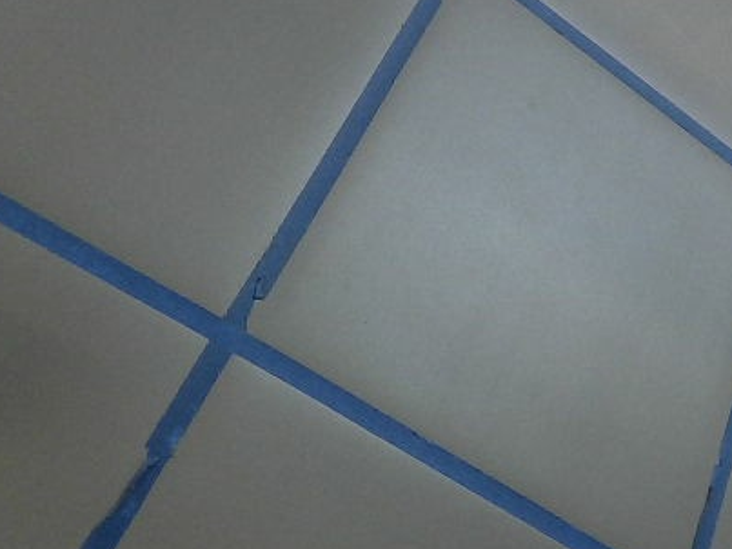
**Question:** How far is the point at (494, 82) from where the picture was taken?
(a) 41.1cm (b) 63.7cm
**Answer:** a

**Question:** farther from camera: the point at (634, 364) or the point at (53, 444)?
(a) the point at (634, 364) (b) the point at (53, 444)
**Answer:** a

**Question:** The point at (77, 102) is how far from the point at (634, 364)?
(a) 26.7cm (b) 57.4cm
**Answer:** a

